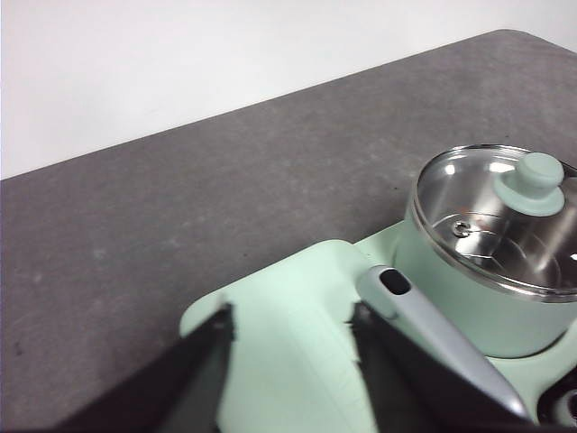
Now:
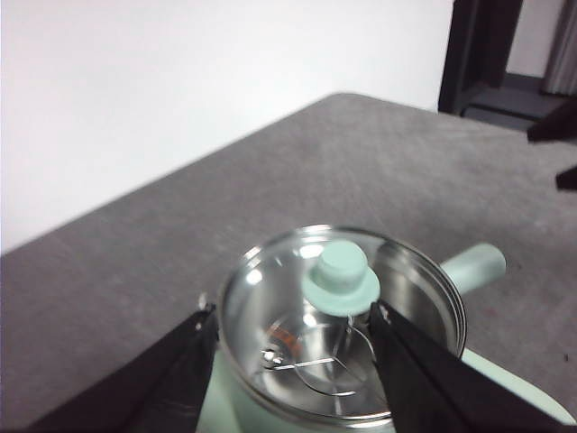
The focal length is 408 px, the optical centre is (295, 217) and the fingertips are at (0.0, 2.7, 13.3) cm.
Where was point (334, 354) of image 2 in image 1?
[491, 255]
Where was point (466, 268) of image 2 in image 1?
out of view
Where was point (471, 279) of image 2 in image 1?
out of view
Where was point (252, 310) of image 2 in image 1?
[439, 195]
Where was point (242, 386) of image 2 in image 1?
[429, 241]
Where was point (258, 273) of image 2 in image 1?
[451, 167]
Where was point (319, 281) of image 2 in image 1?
[510, 184]
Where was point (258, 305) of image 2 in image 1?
[444, 193]
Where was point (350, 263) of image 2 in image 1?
[550, 173]
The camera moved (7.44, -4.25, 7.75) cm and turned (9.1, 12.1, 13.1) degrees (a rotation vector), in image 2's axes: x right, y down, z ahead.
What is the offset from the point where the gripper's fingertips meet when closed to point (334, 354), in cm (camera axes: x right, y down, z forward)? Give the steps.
Same point in image 1: (491, 255)
Lens distortion: small
Corrected for the turn = (491, 255) rotated by (-9.1, -12.1, -13.1) degrees = (407, 282)
Shift in x = 407 − 334 = 73 px
Pixels from centre = 407 − 295 = 112 px
Depth = (focal length × move right − pixels from centre × move ahead) / shift = (408 × 7.44 − 112 × 7.75) / 73 = (3035.52 − 868) / 73 = 2167.52 / 73 = 29.7 cm
Right of the camera = (x − centre x) × depth / focal length = (334 − 295) × 29.7 / 408 = 2.8 cm
Down from the camera = (y − centre y) × depth / focal length = (354 − 217) × 29.7 / 408 = 10.0 cm
Offset = (right, down, depth) − fingertips = (2.8, 10.0, 29.7) − (0.0, 2.7, 13.3) = (2.8, 7.3, 16.4) cm
Between the fingers? no
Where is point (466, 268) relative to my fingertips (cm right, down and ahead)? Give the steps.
Same point in image 1: out of view, so can't triangulate
Estimated depth ≈ 33.2 cm
Right of the camera = (x − centre x) × depth / focal length = (466 − 295) × 33.2 / 408 = 13.9 cm
Down from the camera = (y − centre y) × depth / focal length = (268 − 217) × 33.2 / 408 = 4.2 cm
Offset = (right, down, depth) − fingertips = (13.9, 4.2, 33.2) − (0.0, 2.7, 13.3) = (13.9, 1.5, 19.9) cm
Between the fingers? no
